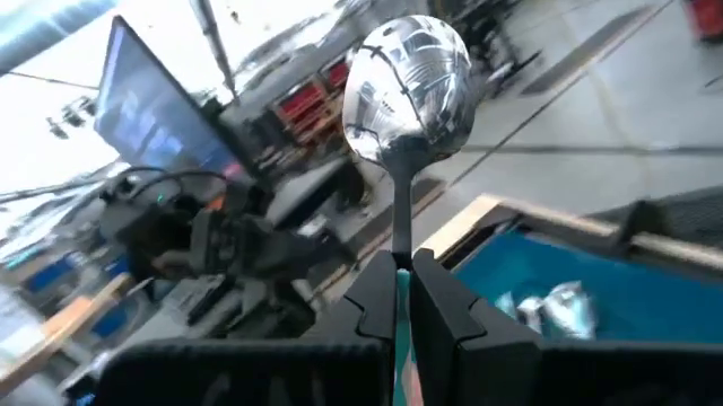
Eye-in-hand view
1. Looking from the camera, how much further away is the point at 485,169 than the point at 236,191, in m?
2.41
2. Compute the norm of the vector from the point at 236,191 to the point at 485,169. Answer in m.
2.65
3. Camera-wise, the point at 137,191 or the point at 664,165, which is closer?
point at 137,191
4. What's the distance to the point at 618,72 from the camera position, in m?
2.82
5. Estimate the camera's range to the point at 19,129. Answer in m.
3.19
